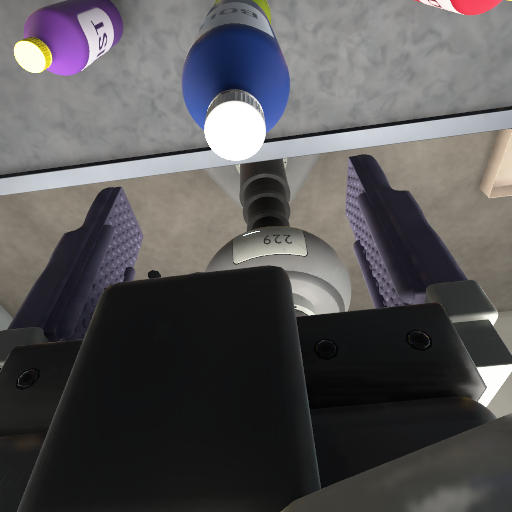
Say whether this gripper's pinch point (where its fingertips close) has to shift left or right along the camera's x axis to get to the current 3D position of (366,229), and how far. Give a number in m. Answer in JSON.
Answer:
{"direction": "right", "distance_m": 0.047}

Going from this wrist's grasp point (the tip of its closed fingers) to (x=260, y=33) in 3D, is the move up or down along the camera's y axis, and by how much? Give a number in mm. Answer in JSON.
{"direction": "up", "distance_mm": 112}

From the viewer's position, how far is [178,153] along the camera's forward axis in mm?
718

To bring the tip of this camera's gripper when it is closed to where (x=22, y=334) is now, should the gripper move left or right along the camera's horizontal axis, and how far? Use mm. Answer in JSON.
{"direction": "left", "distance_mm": 53}

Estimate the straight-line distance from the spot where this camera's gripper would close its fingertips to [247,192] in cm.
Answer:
92.9

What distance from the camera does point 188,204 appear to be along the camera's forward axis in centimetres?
174.8

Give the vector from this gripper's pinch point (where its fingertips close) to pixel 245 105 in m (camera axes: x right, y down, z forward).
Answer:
(0.003, -0.049, 0.017)

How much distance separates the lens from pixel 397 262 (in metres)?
0.097

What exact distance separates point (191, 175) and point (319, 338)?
1653 millimetres

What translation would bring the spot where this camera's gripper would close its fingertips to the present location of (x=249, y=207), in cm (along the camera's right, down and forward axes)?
(-1.1, -11.6, 87.3)

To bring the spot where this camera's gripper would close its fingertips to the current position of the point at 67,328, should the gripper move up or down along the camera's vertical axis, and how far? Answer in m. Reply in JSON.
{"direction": "down", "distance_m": 0.045}

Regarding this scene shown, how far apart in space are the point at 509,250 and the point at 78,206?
236.0 centimetres

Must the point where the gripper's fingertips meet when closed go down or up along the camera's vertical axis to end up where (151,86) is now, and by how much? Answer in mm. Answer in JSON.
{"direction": "up", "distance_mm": 286}

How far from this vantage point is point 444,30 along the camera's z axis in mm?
606

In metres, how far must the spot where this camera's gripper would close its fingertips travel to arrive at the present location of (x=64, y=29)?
0.416

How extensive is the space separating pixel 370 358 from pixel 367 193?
72mm

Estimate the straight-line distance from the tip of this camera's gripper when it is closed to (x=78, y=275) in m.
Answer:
0.073

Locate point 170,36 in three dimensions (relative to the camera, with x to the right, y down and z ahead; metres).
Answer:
(-0.145, -0.372, 0.597)

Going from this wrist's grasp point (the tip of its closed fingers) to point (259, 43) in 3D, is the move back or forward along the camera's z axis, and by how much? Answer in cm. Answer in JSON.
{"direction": "forward", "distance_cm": 5.6}

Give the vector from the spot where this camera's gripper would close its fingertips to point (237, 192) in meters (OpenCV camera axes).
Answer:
(-0.066, -0.230, 1.260)
